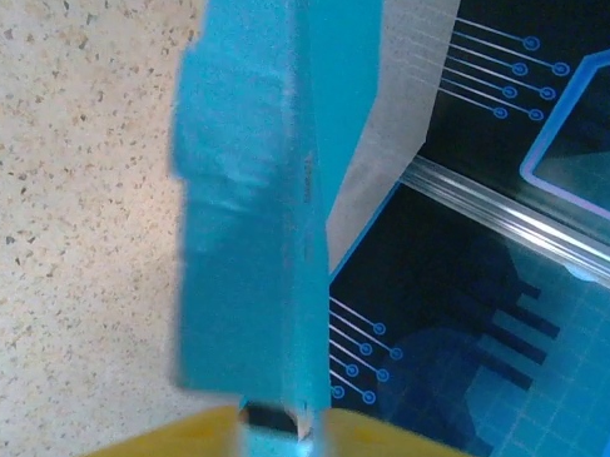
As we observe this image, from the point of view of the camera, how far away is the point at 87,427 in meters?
0.30

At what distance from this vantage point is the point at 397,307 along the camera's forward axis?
0.73m

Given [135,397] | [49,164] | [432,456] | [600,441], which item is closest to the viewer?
[432,456]

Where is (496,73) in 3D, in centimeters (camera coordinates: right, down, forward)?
(22.8, -18.5, 60.6)

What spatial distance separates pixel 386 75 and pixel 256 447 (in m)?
0.41

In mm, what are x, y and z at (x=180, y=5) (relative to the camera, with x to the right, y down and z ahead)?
(-51, -91, 200)

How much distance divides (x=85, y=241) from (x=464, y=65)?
0.54m

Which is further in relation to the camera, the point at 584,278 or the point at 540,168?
the point at 584,278

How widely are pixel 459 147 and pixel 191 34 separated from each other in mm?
600

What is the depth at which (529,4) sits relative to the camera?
52.0cm

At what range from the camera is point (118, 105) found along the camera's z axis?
19.6 centimetres

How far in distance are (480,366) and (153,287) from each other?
21.49 inches

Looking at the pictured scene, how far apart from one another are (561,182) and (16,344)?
68.2 centimetres

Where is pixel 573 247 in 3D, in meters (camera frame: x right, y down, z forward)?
(0.392, 0.028, 0.735)

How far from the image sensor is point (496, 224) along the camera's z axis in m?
0.77

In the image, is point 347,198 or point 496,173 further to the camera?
point 496,173

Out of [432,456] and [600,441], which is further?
[600,441]

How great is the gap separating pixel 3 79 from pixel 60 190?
0.05 meters

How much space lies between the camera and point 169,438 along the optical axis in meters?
0.07

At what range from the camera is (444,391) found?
67.5 cm

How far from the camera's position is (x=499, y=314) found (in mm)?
719

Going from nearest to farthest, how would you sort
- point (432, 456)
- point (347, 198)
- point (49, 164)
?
point (432, 456), point (49, 164), point (347, 198)

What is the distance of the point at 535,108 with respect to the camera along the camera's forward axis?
0.61 metres
